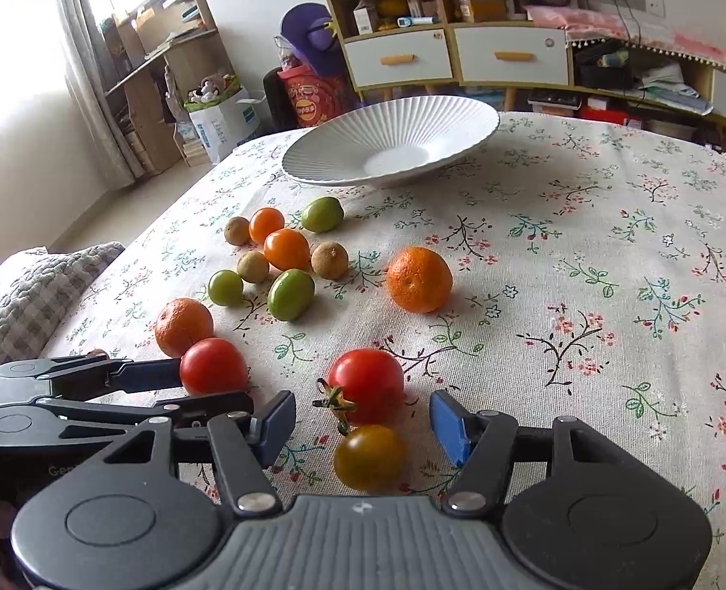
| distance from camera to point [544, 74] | 85.5 centimeters |
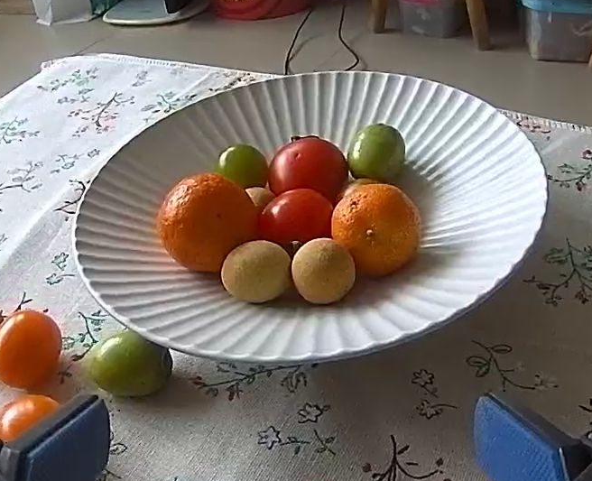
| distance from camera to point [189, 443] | 24.1 centimeters |
